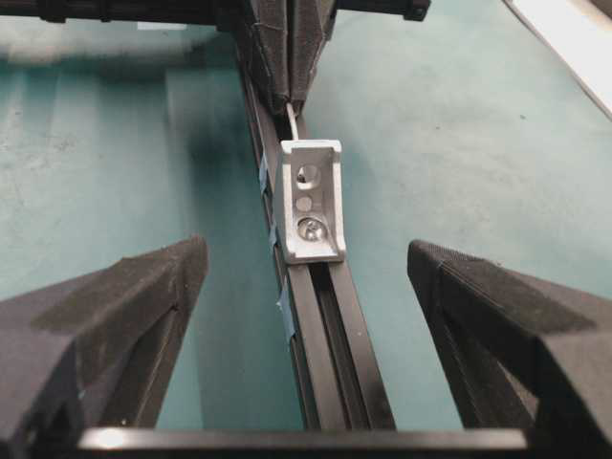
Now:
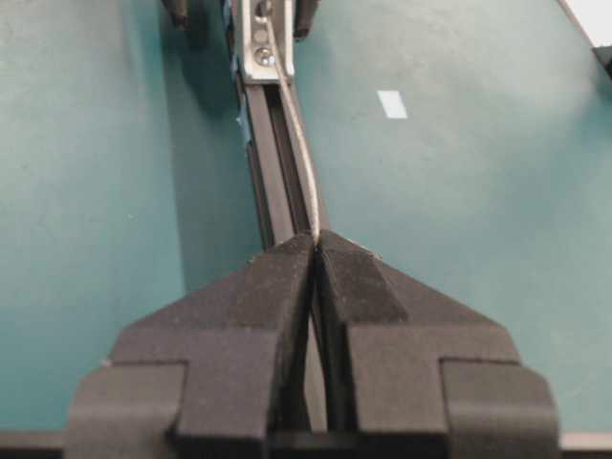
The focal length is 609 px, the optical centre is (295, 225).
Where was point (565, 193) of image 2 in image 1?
out of view
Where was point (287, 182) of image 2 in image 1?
[345, 393]
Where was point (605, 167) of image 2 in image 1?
out of view
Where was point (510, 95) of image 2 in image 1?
[594, 249]
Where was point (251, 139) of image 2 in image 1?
[296, 331]
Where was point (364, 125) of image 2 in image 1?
hidden
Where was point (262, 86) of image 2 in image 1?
[307, 265]
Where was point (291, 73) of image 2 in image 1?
[342, 248]
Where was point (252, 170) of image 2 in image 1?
[299, 372]
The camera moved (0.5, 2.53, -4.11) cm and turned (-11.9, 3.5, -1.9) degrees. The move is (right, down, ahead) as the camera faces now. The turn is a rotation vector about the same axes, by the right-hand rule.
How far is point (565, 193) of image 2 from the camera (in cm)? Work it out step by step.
In image 1: out of view, so can't triangulate
Depth ≈ 27.5 cm
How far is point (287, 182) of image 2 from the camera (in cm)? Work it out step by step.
In image 1: (345, 393)
Lens distortion: small
With the camera's turn undone = (345, 393) rotated by (11.9, -3.5, 1.9) degrees = (303, 263)
Parallax in y = 263 - 182 = 81 px
Pixels from centre = 263 - 225 = 38 px
Depth = (focal length · move down - pixels from centre · move ahead) / parallax = (609 · 2.53 - 38 · (-4.11)) / 81 = (1540.77 - (-156.18)) / 81 = 1696.95 / 81 = 20.9 cm
